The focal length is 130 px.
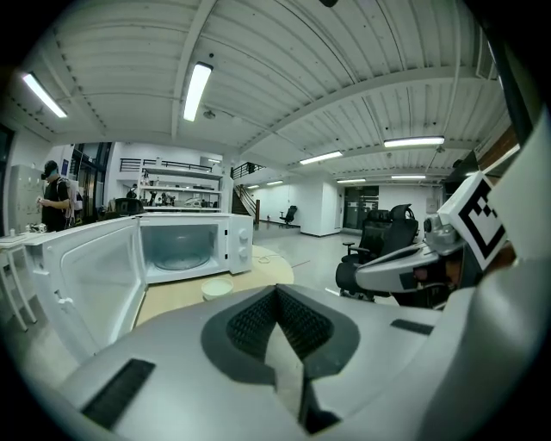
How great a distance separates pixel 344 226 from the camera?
589.6 centimetres

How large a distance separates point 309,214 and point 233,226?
17.473ft

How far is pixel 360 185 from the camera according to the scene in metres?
5.231

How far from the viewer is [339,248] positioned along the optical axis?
12.121 feet

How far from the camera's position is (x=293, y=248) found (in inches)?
142.16

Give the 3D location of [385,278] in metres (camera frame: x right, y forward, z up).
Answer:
(0.126, 0.117, -0.066)

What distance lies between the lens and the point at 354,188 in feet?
17.755

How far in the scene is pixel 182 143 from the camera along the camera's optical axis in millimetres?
2683

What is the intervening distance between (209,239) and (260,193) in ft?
21.251

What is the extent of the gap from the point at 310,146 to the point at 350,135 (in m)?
1.174

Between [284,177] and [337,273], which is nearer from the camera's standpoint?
[337,273]

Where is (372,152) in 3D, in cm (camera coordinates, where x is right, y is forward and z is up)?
(255.3, 274.7, 181.1)

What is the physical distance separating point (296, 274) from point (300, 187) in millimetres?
4413

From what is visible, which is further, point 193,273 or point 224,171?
point 224,171

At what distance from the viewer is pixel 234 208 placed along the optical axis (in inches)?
247.13

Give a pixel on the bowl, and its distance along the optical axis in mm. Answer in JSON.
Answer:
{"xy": [216, 288], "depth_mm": 368}

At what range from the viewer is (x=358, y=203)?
5336 mm

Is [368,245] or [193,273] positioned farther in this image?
[368,245]
